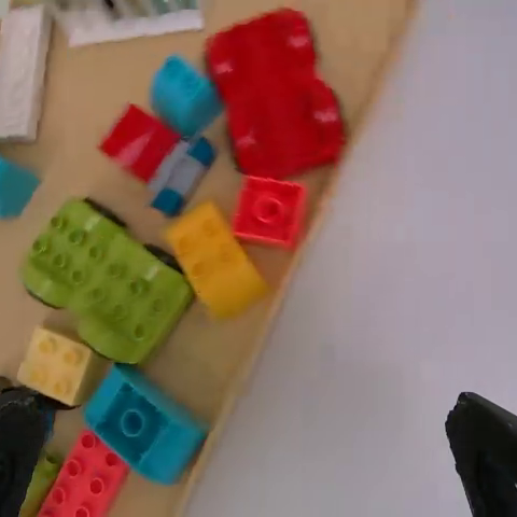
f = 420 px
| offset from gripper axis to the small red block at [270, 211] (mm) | right: 14 / up: 2 |
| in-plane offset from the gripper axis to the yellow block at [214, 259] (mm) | left: 14 / down: 20 |
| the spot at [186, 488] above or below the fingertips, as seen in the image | below |
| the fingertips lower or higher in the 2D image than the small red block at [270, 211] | lower |
